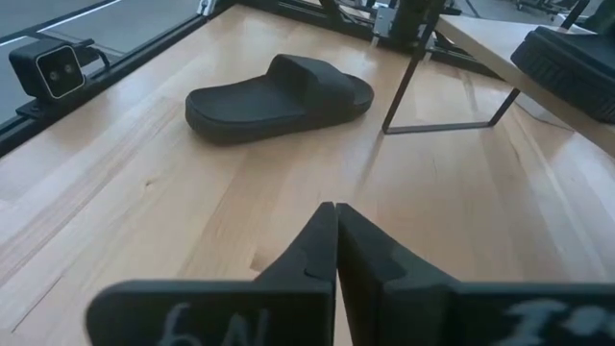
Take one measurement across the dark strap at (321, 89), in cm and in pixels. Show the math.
Physical span ≈ 10.7 cm
Edges: (277, 56), (349, 110)
Apparent span = √((349 - 277)² + (110 - 56)²) = 90 px
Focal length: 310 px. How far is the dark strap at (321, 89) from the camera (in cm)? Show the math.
Depth = focal length × physical span / apparent span = 310 × 10.7 / 90 = 36.9 cm
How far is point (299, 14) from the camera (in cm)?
62.6
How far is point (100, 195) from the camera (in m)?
0.26
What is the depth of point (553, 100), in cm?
20.9
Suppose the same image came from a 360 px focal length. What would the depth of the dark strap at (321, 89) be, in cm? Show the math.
Depth = focal length × physical span / apparent span = 360 × 10.7 / 90 = 42.8 cm
